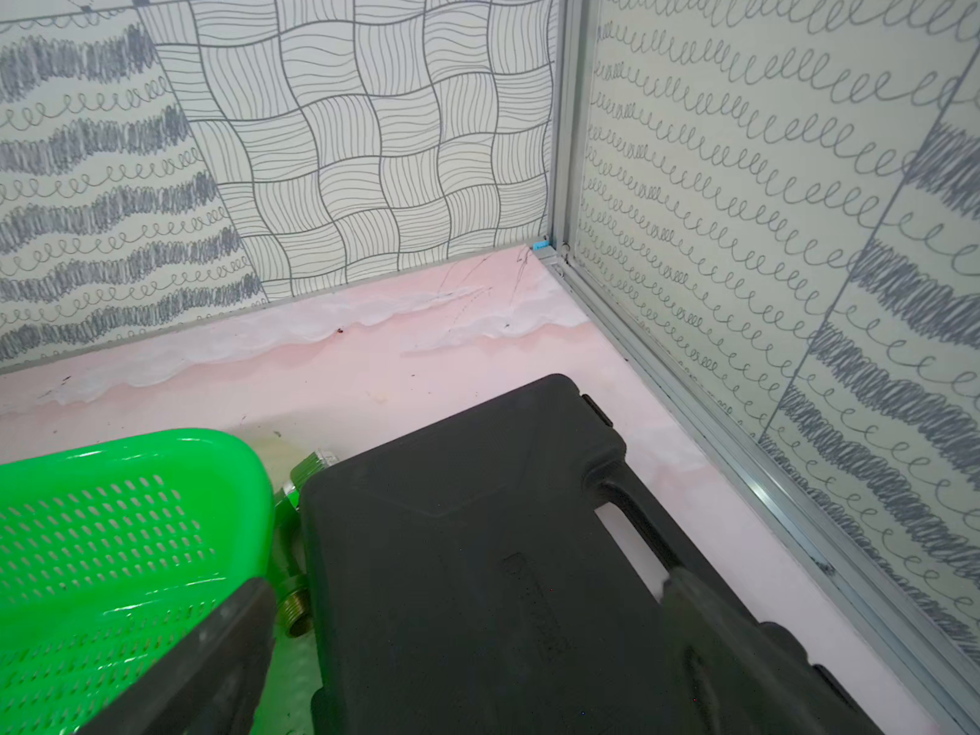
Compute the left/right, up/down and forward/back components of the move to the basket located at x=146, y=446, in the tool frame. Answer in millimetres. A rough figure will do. left: 171, down: 49, forward: 114
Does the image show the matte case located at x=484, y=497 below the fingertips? no
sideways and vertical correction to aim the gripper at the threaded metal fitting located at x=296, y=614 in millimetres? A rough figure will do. left: 93, down: 133
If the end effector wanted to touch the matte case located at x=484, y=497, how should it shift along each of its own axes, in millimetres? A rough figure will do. right: 11, down: 72, forward: 104
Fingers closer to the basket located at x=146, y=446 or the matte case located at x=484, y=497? matte case
